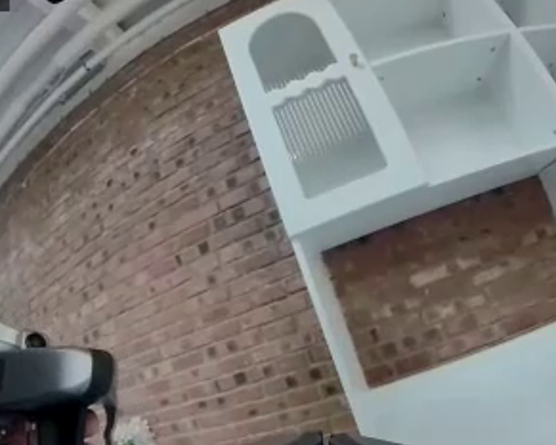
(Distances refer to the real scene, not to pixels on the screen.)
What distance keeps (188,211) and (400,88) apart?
2.597 ft

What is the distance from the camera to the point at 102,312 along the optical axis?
1.120 m

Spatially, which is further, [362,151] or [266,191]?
[266,191]

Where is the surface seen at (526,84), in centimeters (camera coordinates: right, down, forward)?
(59.8, -38.8, 56.4)

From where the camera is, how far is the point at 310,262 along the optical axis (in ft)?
2.069

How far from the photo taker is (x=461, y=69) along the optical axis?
67.8 cm

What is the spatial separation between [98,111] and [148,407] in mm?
1394

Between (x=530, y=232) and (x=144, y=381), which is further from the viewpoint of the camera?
(x=144, y=381)

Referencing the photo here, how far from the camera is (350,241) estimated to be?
858 mm

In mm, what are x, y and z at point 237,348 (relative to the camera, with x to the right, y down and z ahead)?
(-143, 411, 900)

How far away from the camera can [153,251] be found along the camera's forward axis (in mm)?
1082

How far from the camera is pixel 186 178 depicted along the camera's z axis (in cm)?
110.1

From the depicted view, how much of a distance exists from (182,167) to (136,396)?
918 millimetres

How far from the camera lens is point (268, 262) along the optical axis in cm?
92.8

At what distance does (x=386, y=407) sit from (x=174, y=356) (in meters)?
0.759

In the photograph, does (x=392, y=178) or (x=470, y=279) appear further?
(x=470, y=279)

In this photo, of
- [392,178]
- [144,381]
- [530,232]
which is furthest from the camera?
[144,381]

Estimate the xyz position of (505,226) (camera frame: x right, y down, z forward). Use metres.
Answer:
(0.678, -0.019, 0.719)

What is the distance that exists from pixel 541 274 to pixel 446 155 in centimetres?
47.1

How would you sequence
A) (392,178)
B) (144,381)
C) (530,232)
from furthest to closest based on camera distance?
(144,381) > (530,232) > (392,178)

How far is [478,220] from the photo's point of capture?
2.460 ft

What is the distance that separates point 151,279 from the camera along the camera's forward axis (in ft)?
3.482

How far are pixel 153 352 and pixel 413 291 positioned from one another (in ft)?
3.133
